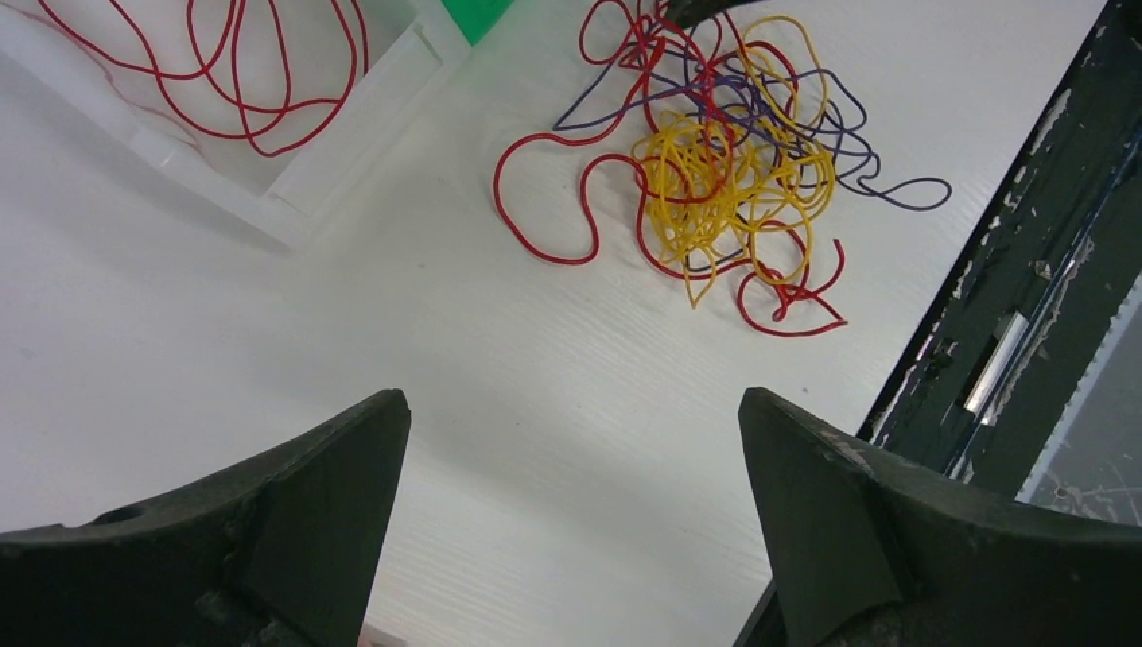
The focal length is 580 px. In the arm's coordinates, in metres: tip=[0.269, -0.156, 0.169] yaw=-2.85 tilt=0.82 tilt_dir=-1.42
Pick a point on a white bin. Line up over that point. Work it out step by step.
White bin: pixel (283, 192)
Where the gripper would land: (529, 340)
Offset right in the picture ≈ -0.104 m
Offset up in the picture ≈ 0.068 m
Picture right, in the arm's axes = (cos(yaw), sin(yaw)) = (cos(-2.85), sin(-2.85)) = (-0.958, -0.287)
Picture up, in the arm's axes = (-sin(yaw), cos(yaw)) = (0.287, -0.958)
Move = offset right · picture right + offset up · picture up = -0.104 · (-0.958, -0.287) + 0.068 · (0.287, -0.958) = (0.119, -0.035) m
Target = tip + move = (0.269, -0.156) + (0.119, -0.035) = (0.388, -0.191) m
Distance to move = √(0.119² + (-0.035)²) = 0.124 m
Lined up already (within 0.02 m)? 0.124 ≥ 0.02, so no
